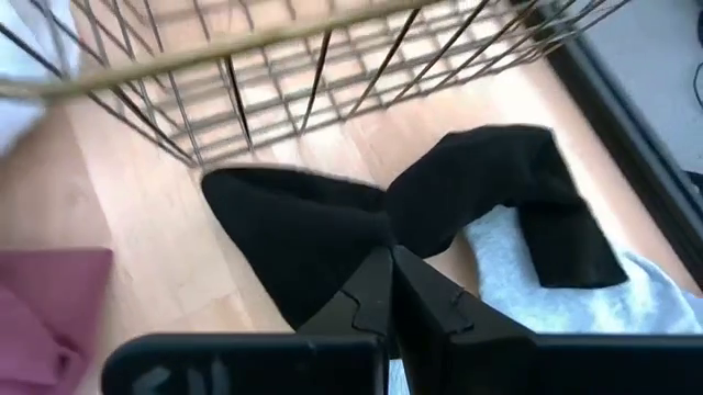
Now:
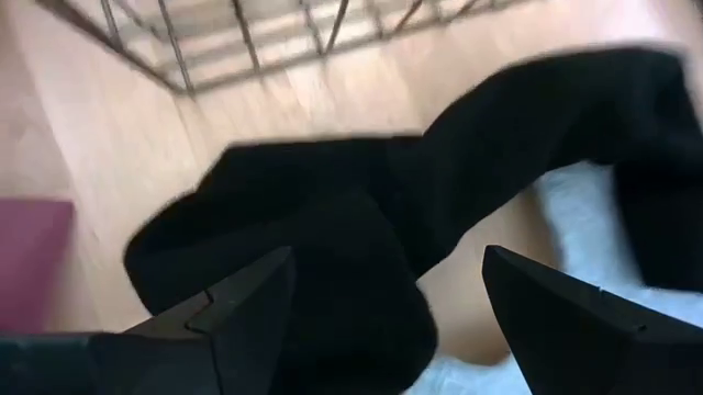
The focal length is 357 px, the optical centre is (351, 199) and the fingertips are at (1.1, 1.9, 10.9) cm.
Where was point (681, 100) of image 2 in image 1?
[554, 156]
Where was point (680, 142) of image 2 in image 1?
[555, 184]
